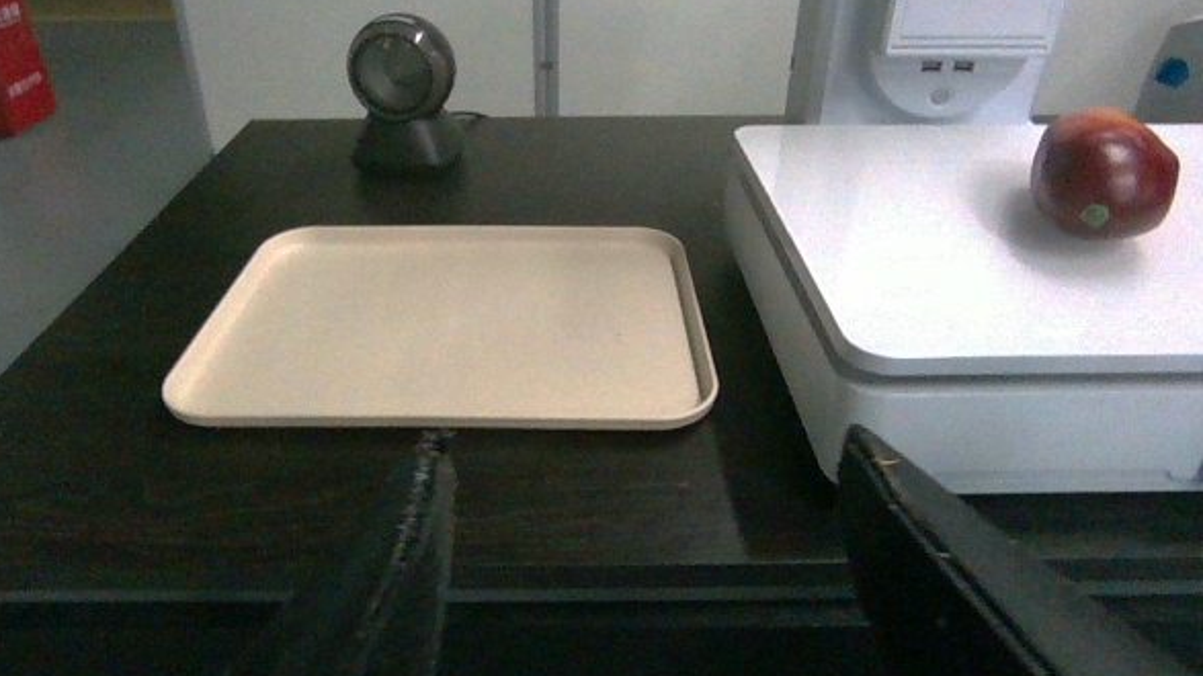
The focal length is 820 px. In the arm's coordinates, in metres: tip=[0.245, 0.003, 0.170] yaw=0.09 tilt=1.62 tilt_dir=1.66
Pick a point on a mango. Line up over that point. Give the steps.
Mango: at (1103, 173)
Spot straight below the gripper: below the picture
Offset right in the picture ≈ 0.249 m
Offset up in the picture ≈ 0.293 m
Picture right, in the arm's axes = (cos(yaw), sin(yaw)) = (cos(0.09), sin(0.09)) = (0.996, 0.090)
Picture up, in the arm's axes = (-sin(yaw), cos(yaw)) = (-0.090, 0.996)
Move = offset right * picture right + offset up * picture up = 0.249 * (0.996, 0.090) + 0.293 * (-0.090, 0.996) = (0.222, 0.314) m
Goal = tip + move = (0.245, 0.003) + (0.222, 0.314) = (0.467, 0.317) m
Length of the move = sqrt(0.222^2 + 0.314^2) = 0.385 m
Already lined up (within 0.02 m)? 0.385 >= 0.02, so no
